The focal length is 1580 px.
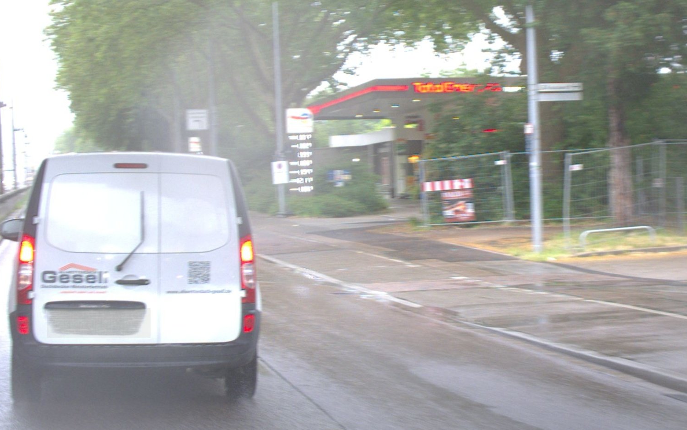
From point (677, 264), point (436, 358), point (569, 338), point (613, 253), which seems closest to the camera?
point (436, 358)

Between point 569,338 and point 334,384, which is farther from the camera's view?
point 569,338

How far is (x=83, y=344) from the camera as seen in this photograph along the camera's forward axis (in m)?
10.3

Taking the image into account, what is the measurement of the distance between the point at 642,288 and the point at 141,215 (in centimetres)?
1393

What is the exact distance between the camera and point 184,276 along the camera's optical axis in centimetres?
1039

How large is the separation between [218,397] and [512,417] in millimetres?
2024

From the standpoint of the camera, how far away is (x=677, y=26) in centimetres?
2908

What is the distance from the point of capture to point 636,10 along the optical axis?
29062 mm

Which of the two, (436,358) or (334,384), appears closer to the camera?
(334,384)

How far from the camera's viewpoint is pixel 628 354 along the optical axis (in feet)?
47.0

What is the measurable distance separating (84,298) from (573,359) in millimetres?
5944

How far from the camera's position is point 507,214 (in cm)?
4311

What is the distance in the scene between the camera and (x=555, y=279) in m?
26.2

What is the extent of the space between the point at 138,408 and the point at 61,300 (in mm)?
861

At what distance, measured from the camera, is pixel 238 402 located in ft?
36.9

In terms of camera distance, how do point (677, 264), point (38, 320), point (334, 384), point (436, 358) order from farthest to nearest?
1. point (677, 264)
2. point (436, 358)
3. point (334, 384)
4. point (38, 320)

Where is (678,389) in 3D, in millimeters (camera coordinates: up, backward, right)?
(-1354, -12353, 2618)

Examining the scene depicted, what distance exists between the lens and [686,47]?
29760 mm

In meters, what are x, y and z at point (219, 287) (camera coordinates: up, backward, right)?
(-0.48, -10.43, -0.82)

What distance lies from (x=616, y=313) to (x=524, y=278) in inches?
298

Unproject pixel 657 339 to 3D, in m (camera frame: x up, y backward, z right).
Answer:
(-1.22, -15.61, 3.11)

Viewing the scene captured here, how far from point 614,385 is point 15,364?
4933 millimetres

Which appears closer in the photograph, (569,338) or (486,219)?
(569,338)
